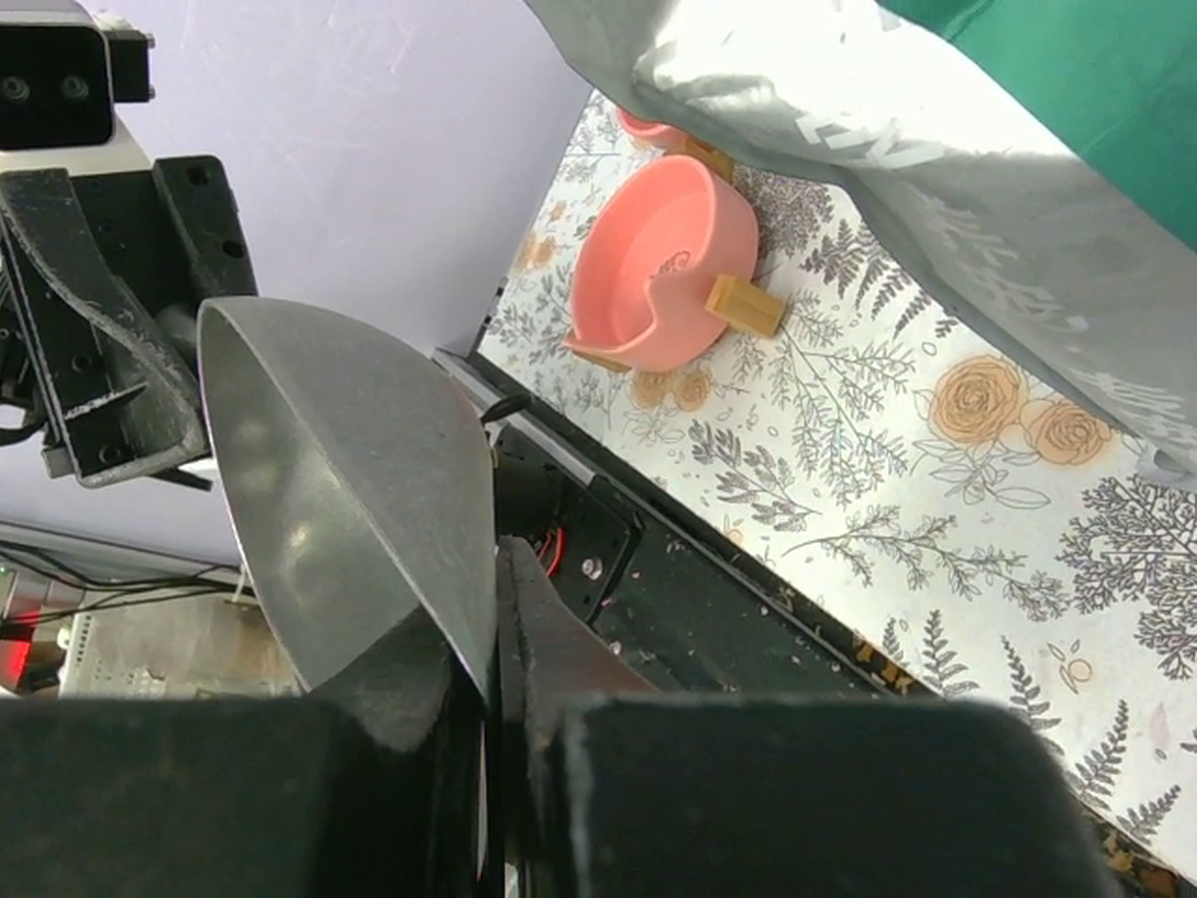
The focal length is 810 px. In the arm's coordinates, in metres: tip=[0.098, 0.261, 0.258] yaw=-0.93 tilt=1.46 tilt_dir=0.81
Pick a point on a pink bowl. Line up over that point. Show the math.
Pink bowl: pixel (674, 238)
Spot straight below the gripper: (1124, 707)
Offset right in the picture ≈ -0.141 m
Offset up in the picture ≈ 0.310 m
Picture right, in the arm's axes = (cos(yaw), sin(yaw)) = (cos(-0.93), sin(-0.93)) = (0.598, -0.802)
Picture up, in the arm's axes = (-sin(yaw), cos(yaw)) = (0.802, 0.598)
Move = offset right × picture right + offset up × picture up = -0.141 × (0.598, -0.802) + 0.310 × (0.802, 0.598) = (0.164, 0.298) m
New position = tip + move = (0.098, 0.261) + (0.164, 0.298) = (0.262, 0.559) m
Distance to move = √(0.164² + 0.298²) = 0.340 m
Lined up before moving (within 0.02 m)? 0.340 ≥ 0.02, so no
